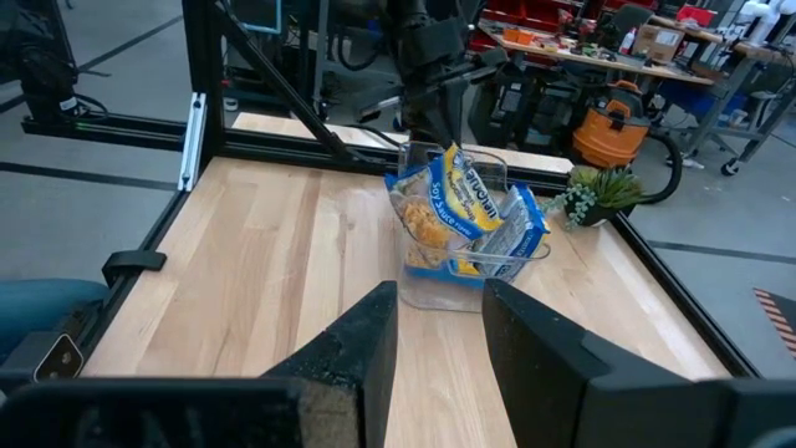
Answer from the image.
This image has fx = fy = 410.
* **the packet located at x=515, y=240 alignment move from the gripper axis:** 5 in to the right, then 5 in down.
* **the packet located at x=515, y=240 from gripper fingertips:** 15 in.
